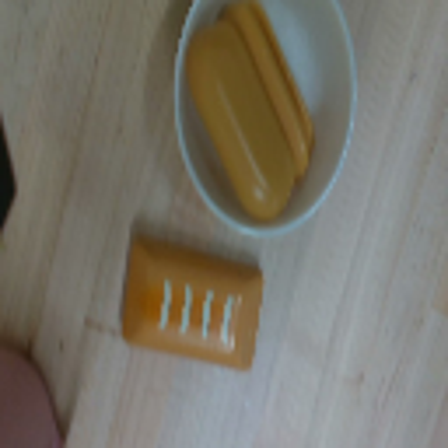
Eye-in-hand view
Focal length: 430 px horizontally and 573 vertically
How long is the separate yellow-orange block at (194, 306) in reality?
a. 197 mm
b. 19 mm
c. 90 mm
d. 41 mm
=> c. 90 mm
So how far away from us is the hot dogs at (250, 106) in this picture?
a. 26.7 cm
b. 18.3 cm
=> a. 26.7 cm
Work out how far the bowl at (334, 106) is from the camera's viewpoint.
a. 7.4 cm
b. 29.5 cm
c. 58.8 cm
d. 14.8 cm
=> b. 29.5 cm
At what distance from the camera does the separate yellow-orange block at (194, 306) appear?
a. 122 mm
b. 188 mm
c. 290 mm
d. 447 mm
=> c. 290 mm
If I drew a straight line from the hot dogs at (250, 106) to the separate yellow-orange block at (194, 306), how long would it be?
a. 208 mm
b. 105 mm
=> b. 105 mm
